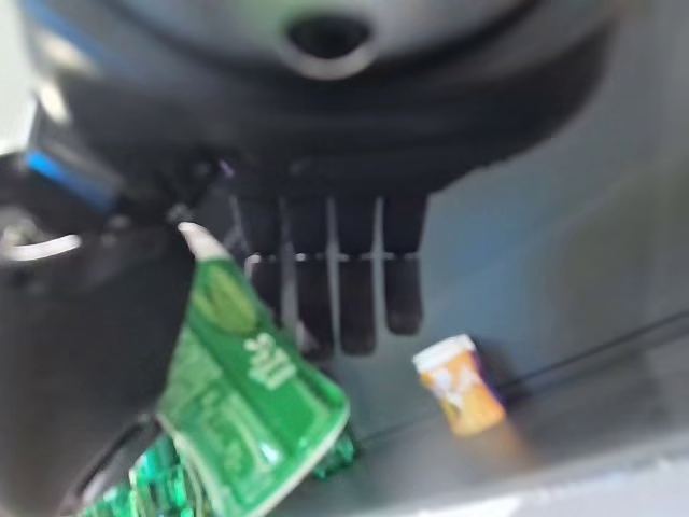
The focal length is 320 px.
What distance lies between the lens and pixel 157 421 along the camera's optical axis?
73 mm

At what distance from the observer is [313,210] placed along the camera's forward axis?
0.306ft

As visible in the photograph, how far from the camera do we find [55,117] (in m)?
0.051

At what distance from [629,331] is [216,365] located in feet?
1.174

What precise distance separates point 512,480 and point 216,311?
6.49 inches

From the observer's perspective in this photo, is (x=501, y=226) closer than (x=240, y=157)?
No

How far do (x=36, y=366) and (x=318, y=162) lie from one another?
58mm

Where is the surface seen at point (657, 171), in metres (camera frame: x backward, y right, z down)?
(-0.275, 0.268, -0.084)

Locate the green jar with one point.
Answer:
(252, 410)

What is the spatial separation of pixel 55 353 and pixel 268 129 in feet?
0.164

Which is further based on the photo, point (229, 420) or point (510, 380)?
point (510, 380)

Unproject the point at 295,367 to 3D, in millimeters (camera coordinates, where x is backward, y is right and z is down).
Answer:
(-92, -14, 28)

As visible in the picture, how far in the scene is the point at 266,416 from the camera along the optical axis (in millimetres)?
88

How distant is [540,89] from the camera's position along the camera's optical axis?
74 mm

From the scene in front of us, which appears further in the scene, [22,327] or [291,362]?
[291,362]

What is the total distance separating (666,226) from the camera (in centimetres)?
27.5

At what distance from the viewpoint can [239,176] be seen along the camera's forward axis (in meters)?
0.065

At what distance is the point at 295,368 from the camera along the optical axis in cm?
9.2
